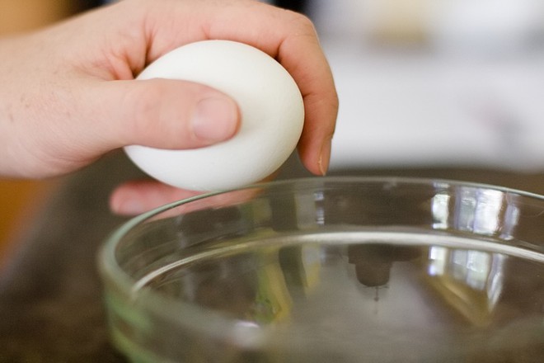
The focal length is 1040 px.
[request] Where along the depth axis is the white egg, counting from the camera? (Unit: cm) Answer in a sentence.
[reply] That's 30.0 cm.
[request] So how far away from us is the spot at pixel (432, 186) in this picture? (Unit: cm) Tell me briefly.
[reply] Roughly 31.1 cm from the viewpoint.
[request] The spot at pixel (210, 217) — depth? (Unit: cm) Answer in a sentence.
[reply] The camera is 30.4 cm from the spot at pixel (210, 217).
